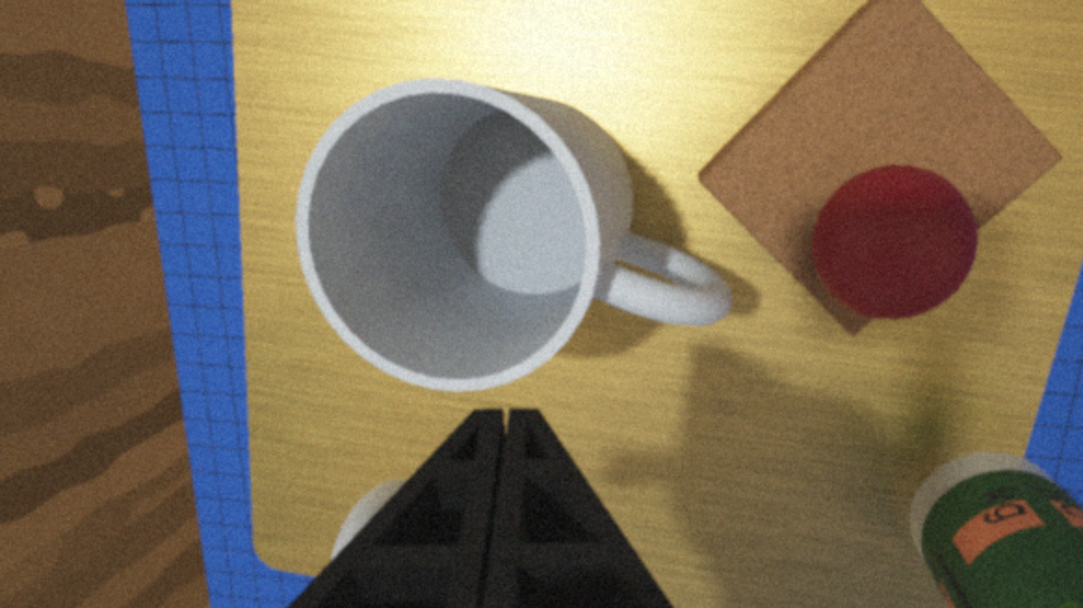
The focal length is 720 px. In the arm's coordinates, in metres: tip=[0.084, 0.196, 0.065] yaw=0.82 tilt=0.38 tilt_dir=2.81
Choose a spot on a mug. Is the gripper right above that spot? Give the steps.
Mug: at (478, 233)
Going straight down, the gripper lands at: (614, 260)
Offset right in the image ≈ -0.050 m
Offset up in the image ≈ 0.010 m
Image right, in the arm's axes = (cos(yaw), sin(yaw)) = (cos(0.82), sin(0.82)) = (0.682, 0.731)
Image up, in the arm's axes = (-sin(yaw), cos(yaw)) = (-0.731, 0.682)
Move = offset right * image right + offset up * image up = -0.050 * (0.682, 0.731) + 0.010 * (-0.731, 0.682) = (-0.041, -0.030) m
Target = tip + move = (0.084, 0.196) + (-0.041, -0.030) = (0.043, 0.166) m
Distance to move = sqrt((-0.041)^2 + (-0.030)^2) = 0.051 m
Lined up (within 0.02 m)? 0.051 >= 0.02, so no
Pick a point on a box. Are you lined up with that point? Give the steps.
Box: at (868, 121)
Going straight down, the gripper lands at: (614, 260)
Offset right in the image ≈ 0.075 m
Offset up in the image ≈ 0.048 m
Image right, in the arm's axes = (cos(yaw), sin(yaw)) = (cos(0.82), sin(0.82)) = (0.682, 0.731)
Image up, in the arm's axes = (-sin(yaw), cos(yaw)) = (-0.731, 0.682)
Move = offset right * image right + offset up * image up = 0.075 * (0.682, 0.731) + 0.048 * (-0.731, 0.682) = (0.016, 0.088) m
Target = tip + move = (0.084, 0.196) + (0.016, 0.088) = (0.100, 0.284) m
Distance to move = sqrt(0.016^2 + 0.088^2) = 0.089 m
Lined up (within 0.02 m)? 0.089 >= 0.02, so no
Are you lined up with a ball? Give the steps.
Ball: at (894, 242)
Going straight down, the gripper lands at: (614, 260)
Offset right in the image ≈ 0.075 m
Offset up in the image ≈ 0.021 m
Image right, in the arm's axes = (cos(yaw), sin(yaw)) = (cos(0.82), sin(0.82)) = (0.682, 0.731)
Image up, in the arm's axes = (-sin(yaw), cos(yaw)) = (-0.731, 0.682)
Move = offset right * image right + offset up * image up = 0.075 * (0.682, 0.731) + 0.021 * (-0.731, 0.682) = (0.036, 0.069) m
Target = tip + move = (0.084, 0.196) + (0.036, 0.069) = (0.120, 0.265) m
Distance to move = sqrt(0.036^2 + 0.069^2) = 0.078 m
Lined up (within 0.02 m)? 0.078 >= 0.02, so no
